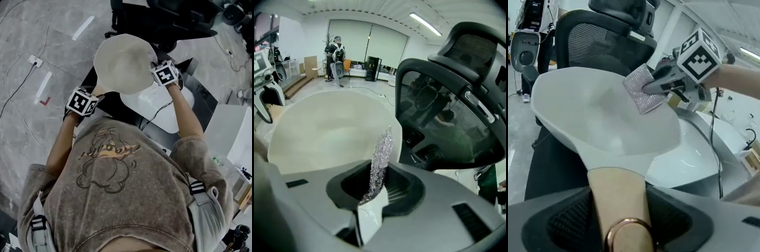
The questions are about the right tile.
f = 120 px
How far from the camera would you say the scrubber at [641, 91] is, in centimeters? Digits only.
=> 32
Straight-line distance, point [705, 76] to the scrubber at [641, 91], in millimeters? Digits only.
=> 166
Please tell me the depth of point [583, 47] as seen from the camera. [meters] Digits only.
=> 0.32
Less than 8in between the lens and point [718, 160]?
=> Nope
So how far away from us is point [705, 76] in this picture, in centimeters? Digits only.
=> 21
